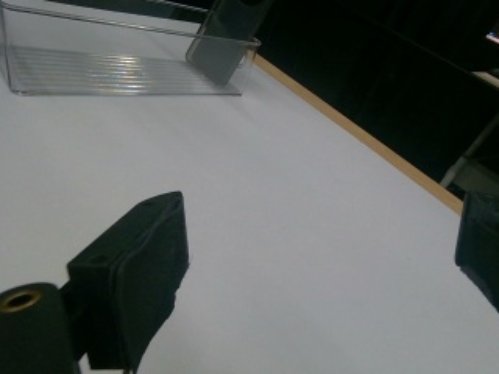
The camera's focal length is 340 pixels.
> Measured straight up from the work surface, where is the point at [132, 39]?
Approx. 58 millimetres.
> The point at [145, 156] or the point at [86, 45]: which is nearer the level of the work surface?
The point at [145, 156].
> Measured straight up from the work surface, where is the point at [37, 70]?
Approx. 17 millimetres.
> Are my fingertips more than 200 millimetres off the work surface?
No.
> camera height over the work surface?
Approx. 182 millimetres.
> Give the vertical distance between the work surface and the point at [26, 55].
Approx. 32 millimetres.
